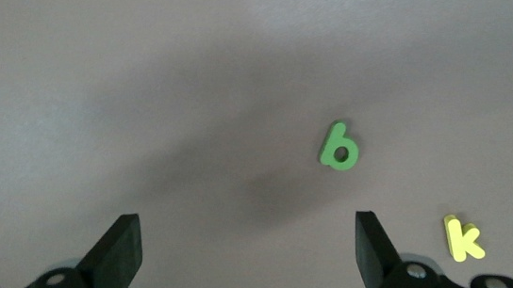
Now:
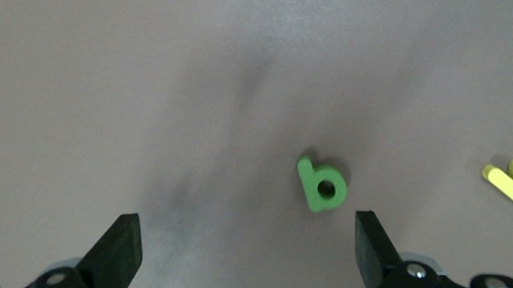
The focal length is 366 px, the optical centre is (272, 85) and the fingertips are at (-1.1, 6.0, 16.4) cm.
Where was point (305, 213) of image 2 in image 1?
[314, 159]
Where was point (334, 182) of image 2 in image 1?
[350, 152]
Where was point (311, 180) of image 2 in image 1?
[335, 141]
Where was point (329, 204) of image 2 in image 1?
[337, 165]
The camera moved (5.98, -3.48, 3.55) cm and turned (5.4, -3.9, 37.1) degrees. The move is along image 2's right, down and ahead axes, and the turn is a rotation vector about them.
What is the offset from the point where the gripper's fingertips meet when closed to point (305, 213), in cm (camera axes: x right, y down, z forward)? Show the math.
Same point in image 1: (314, 159)
Lens distortion: small
Without the rotation = (314, 159) rotated by (-5.4, 3.9, -37.1) degrees = (387, 145)
Parallax in x = 387 − 305 = 82 px
Pixels from centre = 387 − 272 = 115 px
Depth = (focal length × move right − pixels from centre × move ahead) ÷ parallax = (366 × 5.98 − 115 × 3.55) ÷ 82 = (2188.68 − 408.25) ÷ 82 = 1780.43 ÷ 82 = 21.7 cm
Right of the camera = (x − centre x) × depth ÷ focal length = (305 − 272) × 21.7 ÷ 366 = 2.0 cm
Down from the camera = (y − centre y) × depth ÷ focal length = (213 − 85) × 21.7 ÷ 366 = 7.6 cm
Offset = (right, down, depth) − fingertips = (2.0, 7.6, 21.7) − (-1.1, 6.0, 16.4) = (3.1, 1.6, 5.3) cm
Is that point where the fingertips would close? no
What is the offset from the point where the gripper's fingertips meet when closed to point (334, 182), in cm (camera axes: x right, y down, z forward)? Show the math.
Same point in image 1: (350, 152)
Lens distortion: small
Without the rotation = (350, 152) rotated by (-5.4, 3.9, -37.1) degrees = (413, 116)
Parallax in x = 413 − 334 = 79 px
Pixels from centre = 413 − 272 = 141 px
Depth = (focal length × move right − pixels from centre × move ahead) ÷ parallax = (366 × 5.98 − 141 × 3.55) ÷ 79 = (2188.68 − 500.55) ÷ 79 = 1688.13 ÷ 79 = 21.4 cm
Right of the camera = (x − centre x) × depth ÷ focal length = (334 − 272) × 21.4 ÷ 366 = 3.6 cm
Down from the camera = (y − centre y) × depth ÷ focal length = (182 − 85) × 21.4 ÷ 366 = 5.7 cm
Offset = (right, down, depth) − fingertips = (3.6, 5.7, 21.4) − (-1.1, 6.0, 16.4) = (4.7, -0.3, 5.0) cm
Is that point where the fingertips would close? no
